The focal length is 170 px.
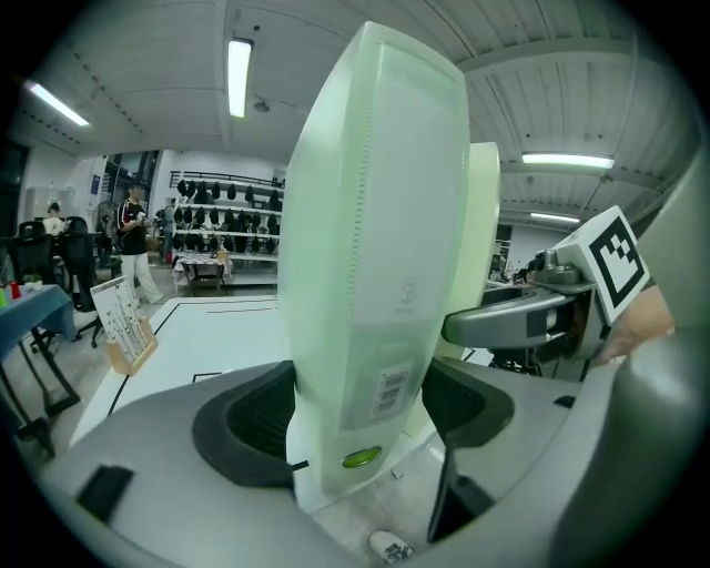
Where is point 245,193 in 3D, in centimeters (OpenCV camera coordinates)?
(-187.5, -144.1, 232.9)

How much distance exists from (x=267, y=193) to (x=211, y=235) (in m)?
1.222

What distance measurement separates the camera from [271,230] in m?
2.801

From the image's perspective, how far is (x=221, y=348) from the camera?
0.264 m

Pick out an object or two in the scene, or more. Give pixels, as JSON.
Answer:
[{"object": "paper barcode label", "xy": [389, 389]}]

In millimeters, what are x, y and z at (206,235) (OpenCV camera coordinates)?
(-2448, -708, 2139)

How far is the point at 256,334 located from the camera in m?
0.343

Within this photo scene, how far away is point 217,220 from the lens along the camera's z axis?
218.0 centimetres

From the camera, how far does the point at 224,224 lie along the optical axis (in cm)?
230.8

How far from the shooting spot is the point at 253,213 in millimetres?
2499

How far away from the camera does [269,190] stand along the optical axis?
2.551 meters

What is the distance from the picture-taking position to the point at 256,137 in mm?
2323

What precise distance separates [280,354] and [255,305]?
0.254 m
